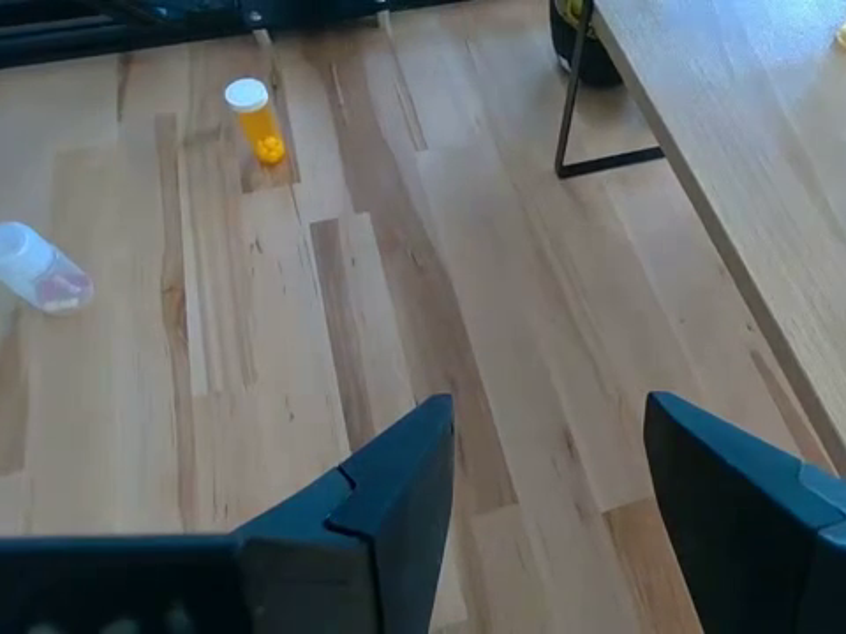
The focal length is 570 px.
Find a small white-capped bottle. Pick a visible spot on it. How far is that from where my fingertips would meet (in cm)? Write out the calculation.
Where the fingertips would meet: pixel (560, 415), depth: about 10.9 cm
Small white-capped bottle: pixel (18, 256), depth: about 32.1 cm
Ahead = object depth - fingertip depth = 32.1 - 10.9 = 21.2 cm
Right of the fingertips: about -28.7 cm
Down from the fingertips: about -5.4 cm
Straight-line distance = sqrt(ahead^2 + right^2 + down^2) = sqrt(21.2^2 + (-28.7)^2 + (-5.4)^2) = 36.1 cm
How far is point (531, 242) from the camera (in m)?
0.416
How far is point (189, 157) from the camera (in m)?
0.435
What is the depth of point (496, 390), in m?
0.363
